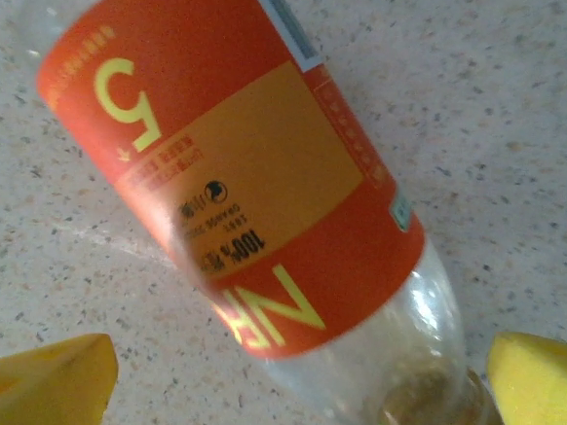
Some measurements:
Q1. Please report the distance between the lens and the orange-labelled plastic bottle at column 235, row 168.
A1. 0.067 meters

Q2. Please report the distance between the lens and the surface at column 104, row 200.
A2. 0.138 meters

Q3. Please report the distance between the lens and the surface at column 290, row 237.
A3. 0.071 meters

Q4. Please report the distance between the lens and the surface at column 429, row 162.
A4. 0.123 meters

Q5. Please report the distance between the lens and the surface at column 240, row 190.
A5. 0.068 meters

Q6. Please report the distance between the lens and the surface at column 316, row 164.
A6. 0.072 meters

